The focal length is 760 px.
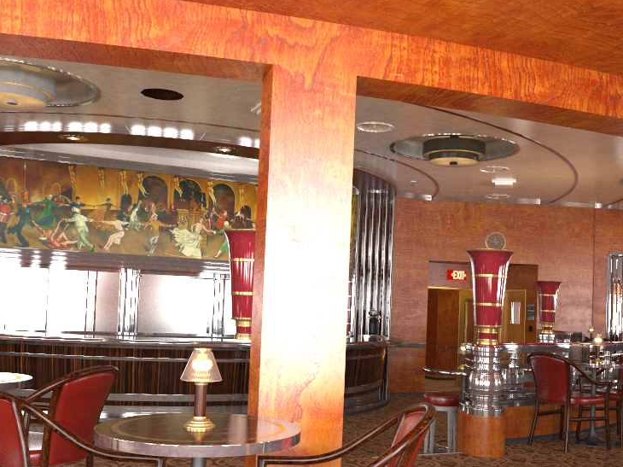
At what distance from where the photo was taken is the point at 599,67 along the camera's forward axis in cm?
341

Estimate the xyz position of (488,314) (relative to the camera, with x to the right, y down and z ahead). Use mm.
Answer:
(1397, 638, 5877)

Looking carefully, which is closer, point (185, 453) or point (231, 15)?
point (185, 453)

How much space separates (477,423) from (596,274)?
8915mm

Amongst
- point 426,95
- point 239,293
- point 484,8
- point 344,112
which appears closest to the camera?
point 484,8

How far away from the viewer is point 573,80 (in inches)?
134

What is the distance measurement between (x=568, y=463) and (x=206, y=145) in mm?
6185

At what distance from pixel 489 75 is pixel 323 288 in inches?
46.5

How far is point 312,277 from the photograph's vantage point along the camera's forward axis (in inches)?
117

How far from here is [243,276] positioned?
518 centimetres

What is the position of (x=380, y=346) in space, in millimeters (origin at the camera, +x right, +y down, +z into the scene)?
(1073, 1760, 11711)

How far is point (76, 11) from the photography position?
288 cm

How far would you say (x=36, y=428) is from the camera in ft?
28.8

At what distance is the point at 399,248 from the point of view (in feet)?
44.5

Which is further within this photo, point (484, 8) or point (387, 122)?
point (387, 122)

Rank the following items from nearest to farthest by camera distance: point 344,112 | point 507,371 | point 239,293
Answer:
point 344,112 < point 239,293 < point 507,371

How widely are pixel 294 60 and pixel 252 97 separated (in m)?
4.86

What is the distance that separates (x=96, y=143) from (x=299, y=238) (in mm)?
7791

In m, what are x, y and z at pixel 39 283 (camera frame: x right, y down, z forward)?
(-4.12, 0.77, 11.74)

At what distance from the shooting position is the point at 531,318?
13.6 m

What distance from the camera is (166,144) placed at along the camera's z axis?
1003 centimetres

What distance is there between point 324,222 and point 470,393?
3424 millimetres

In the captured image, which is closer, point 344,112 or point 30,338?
point 344,112
